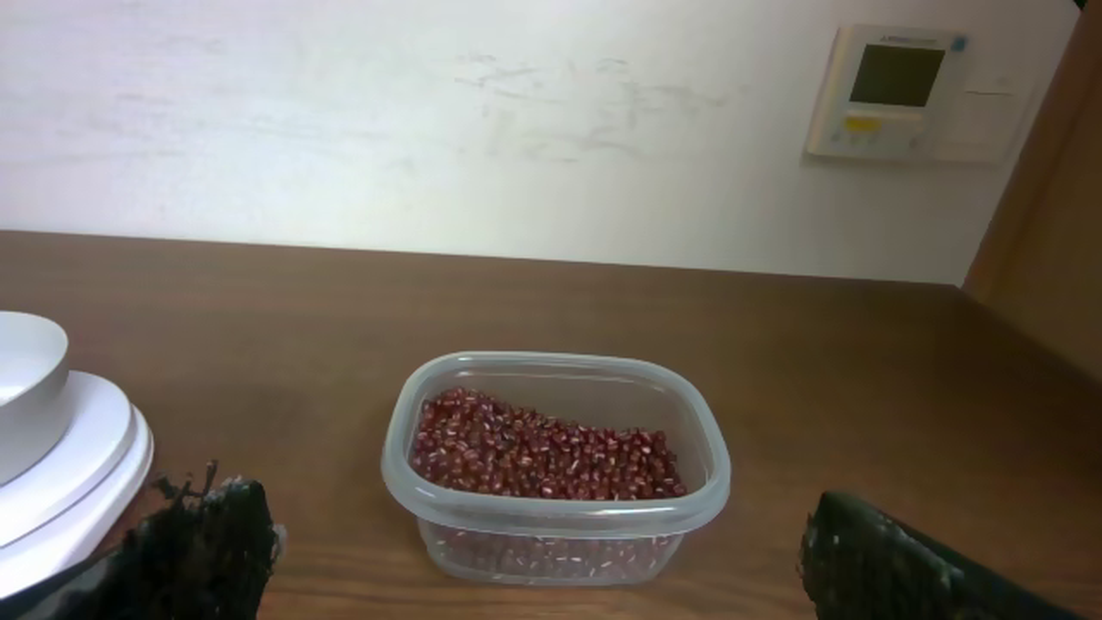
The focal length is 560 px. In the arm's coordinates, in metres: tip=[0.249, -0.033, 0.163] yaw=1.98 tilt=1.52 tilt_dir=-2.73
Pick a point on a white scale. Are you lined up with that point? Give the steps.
White scale: at (66, 498)
Spot straight below the gripper: below the picture
Gap right in the picture ≈ -0.218 m
Gap up in the picture ≈ 0.120 m
Picture right, in the arm's axes = (cos(yaw), sin(yaw)) = (cos(1.98), sin(1.98)) = (-0.398, 0.917)
Picture up, in the arm's axes = (-sin(yaw), cos(yaw)) = (-0.917, -0.398)
Move = gap right × picture right + gap up × picture up = -0.218 × (-0.398, 0.917) + 0.120 × (-0.917, -0.398) = (-0.023, -0.248) m
Goal = tip + move = (0.249, -0.033) + (-0.023, -0.248) = (0.226, -0.281) m
Distance to move = √((-0.023)² + (-0.248)²) = 0.249 m
Lined up (within 0.02 m)? 0.249 ≥ 0.02, so no
